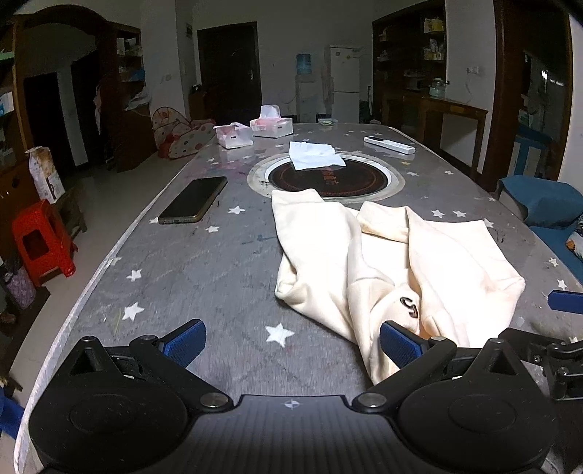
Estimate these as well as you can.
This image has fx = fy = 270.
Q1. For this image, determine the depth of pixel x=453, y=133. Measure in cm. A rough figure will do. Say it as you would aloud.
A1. two hundred thirty-four centimetres

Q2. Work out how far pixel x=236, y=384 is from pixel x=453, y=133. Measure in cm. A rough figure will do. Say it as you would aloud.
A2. three hundred fourteen centimetres

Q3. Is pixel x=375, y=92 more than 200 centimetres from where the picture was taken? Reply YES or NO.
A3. YES

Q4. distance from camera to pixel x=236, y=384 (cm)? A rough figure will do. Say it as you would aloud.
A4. nineteen centimetres

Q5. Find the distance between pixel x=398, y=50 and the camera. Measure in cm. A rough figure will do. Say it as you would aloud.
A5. three hundred seven centimetres

